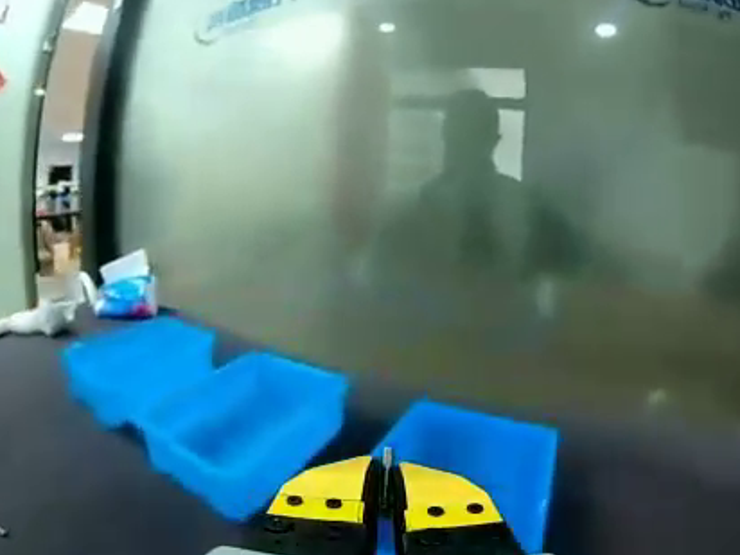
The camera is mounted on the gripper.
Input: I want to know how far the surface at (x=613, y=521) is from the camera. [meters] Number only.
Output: 0.202
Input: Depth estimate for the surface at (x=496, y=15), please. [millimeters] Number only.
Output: 331
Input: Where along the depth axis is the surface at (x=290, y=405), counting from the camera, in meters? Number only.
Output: 0.354
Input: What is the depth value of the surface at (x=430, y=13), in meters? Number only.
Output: 0.363
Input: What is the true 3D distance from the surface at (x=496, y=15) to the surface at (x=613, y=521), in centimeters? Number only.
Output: 49.9
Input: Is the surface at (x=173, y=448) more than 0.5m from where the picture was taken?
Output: nope
